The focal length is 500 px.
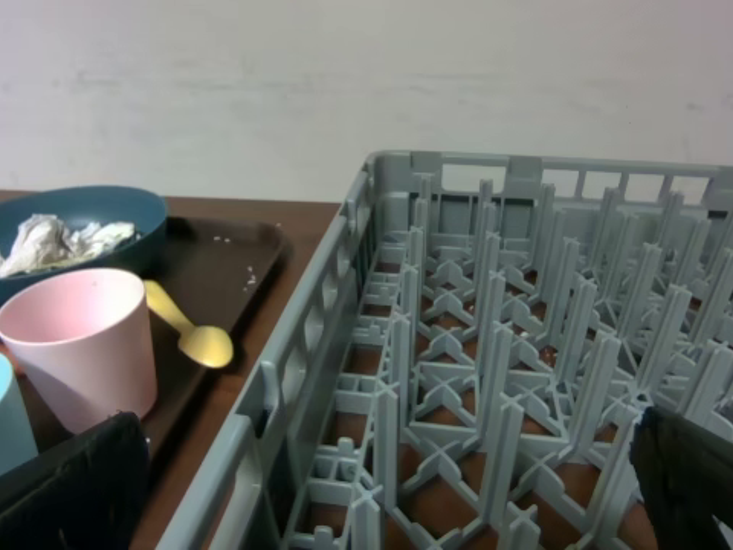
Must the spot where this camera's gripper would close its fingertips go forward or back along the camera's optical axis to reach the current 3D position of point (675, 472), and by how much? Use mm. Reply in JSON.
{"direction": "back", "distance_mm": 20}

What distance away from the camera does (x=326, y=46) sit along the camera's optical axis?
53.9 cm

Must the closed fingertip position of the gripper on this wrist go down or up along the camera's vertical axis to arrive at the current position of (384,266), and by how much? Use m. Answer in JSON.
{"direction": "up", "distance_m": 0.042}

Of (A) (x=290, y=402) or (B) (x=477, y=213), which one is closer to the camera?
(A) (x=290, y=402)

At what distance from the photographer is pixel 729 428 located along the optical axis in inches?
11.12

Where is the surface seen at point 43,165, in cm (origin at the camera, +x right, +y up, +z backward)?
(-42.3, 14.3, -65.6)

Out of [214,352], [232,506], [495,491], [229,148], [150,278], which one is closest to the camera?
[232,506]

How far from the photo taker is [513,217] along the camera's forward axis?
1.636 ft

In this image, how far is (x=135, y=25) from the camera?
0.551 metres

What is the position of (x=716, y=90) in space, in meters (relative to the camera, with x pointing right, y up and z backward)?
(0.374, 0.196, -0.512)

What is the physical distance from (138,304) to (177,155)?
0.390 meters

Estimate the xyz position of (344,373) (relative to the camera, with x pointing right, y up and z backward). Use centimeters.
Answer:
(-1.5, -6.8, -34.3)

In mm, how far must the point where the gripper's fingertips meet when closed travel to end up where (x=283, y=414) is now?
148

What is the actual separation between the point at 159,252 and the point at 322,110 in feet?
0.789

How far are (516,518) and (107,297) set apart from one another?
0.272 m

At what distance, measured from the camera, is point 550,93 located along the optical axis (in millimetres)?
534

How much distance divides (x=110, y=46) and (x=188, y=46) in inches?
3.66

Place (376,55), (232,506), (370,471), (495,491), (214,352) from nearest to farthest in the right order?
(232,506) → (495,491) → (370,471) → (214,352) → (376,55)

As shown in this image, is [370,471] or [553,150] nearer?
[370,471]

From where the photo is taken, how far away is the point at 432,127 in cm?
56.9

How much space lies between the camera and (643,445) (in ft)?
0.278

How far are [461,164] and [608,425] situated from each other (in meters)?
0.273

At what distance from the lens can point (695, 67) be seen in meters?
0.504

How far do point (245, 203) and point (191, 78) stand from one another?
0.509 feet

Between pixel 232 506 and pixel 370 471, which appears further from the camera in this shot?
pixel 370 471

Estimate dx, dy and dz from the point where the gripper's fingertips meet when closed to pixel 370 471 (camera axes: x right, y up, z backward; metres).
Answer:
(0.000, -0.076, -0.184)

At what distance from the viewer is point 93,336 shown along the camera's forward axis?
264 millimetres
